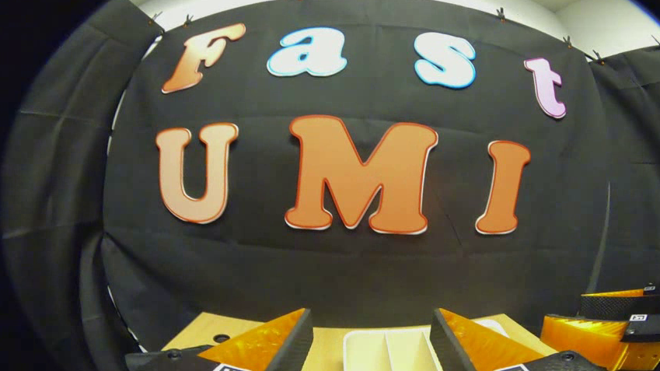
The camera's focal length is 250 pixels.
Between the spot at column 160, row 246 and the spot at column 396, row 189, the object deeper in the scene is the spot at column 160, row 246.
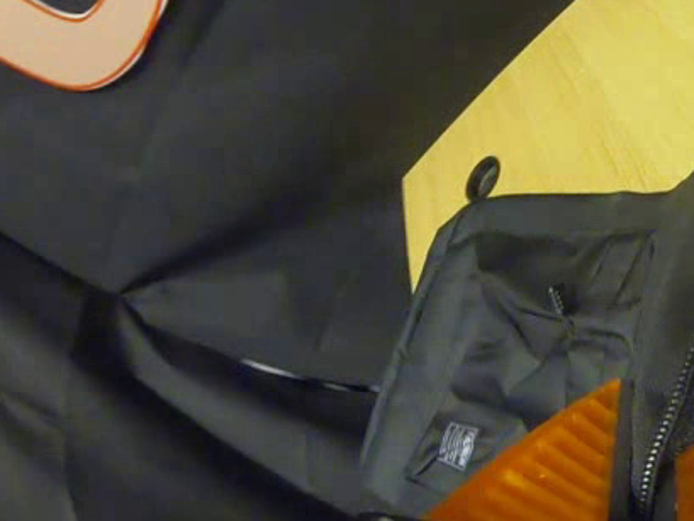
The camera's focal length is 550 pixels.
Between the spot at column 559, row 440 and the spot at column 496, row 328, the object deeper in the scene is the spot at column 496, row 328.
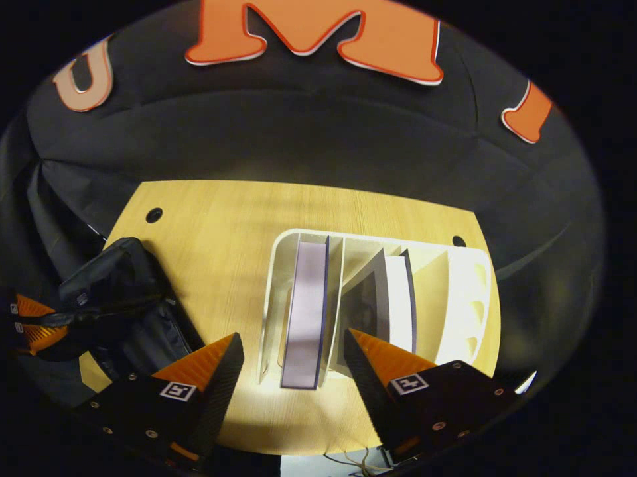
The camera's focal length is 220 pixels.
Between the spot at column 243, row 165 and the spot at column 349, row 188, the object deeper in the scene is the spot at column 349, row 188.
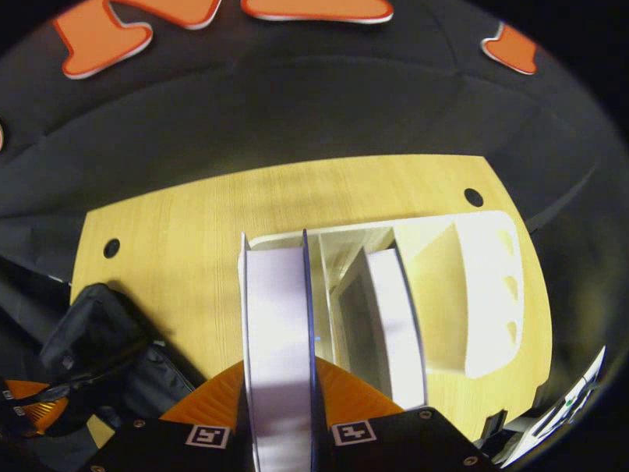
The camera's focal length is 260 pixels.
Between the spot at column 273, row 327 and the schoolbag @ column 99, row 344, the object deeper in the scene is the schoolbag @ column 99, row 344.
